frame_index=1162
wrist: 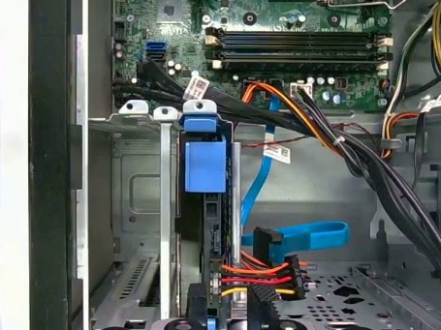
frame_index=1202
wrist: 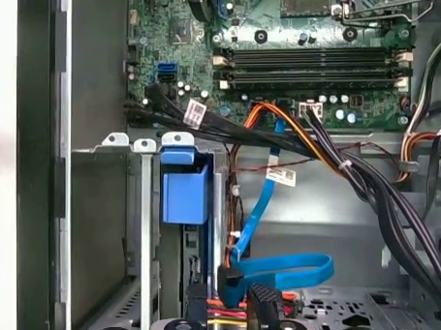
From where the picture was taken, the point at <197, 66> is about 0.341 m away.
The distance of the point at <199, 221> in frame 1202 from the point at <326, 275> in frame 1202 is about 0.068 m.
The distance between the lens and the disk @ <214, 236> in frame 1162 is 0.208 m.
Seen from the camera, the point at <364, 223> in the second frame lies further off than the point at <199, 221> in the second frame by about 0.148 m.
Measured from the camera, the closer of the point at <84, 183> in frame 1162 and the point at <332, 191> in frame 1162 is the point at <84, 183> in frame 1162.
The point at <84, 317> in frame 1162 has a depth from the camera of 0.191 m.
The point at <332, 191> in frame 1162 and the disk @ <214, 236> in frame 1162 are 0.193 m apart.
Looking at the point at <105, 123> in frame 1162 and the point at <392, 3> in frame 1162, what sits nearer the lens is the point at <105, 123> in frame 1162.
